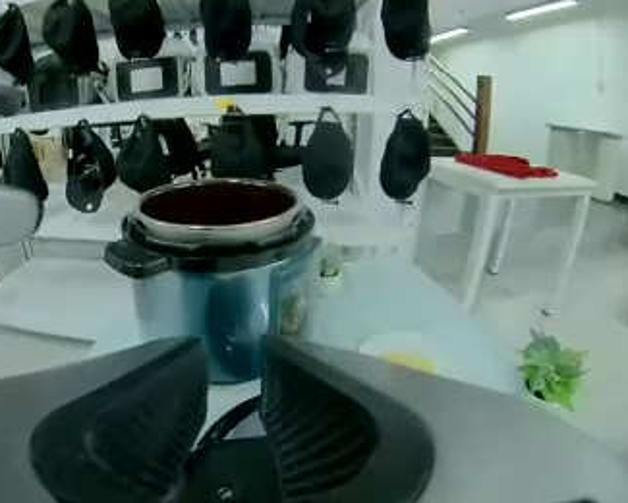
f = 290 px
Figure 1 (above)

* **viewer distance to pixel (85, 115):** 610 mm.
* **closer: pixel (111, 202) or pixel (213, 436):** Pixel (213, 436).
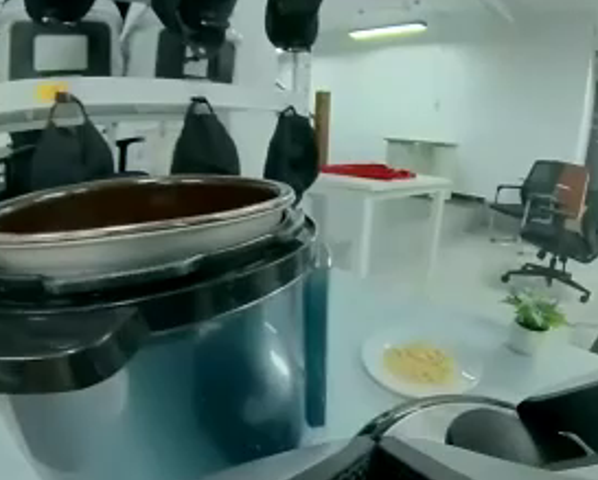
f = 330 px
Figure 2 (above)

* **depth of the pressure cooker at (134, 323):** 121 mm.
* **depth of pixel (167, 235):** 142 mm.
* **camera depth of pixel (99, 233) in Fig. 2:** 131 mm.
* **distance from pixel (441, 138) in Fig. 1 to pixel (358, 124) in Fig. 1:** 3471 mm.
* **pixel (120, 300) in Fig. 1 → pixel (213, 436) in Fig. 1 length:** 1212 mm.
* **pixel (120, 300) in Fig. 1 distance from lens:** 1175 mm.
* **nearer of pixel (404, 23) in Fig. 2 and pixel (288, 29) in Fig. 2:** Pixel (288, 29) in Fig. 2.
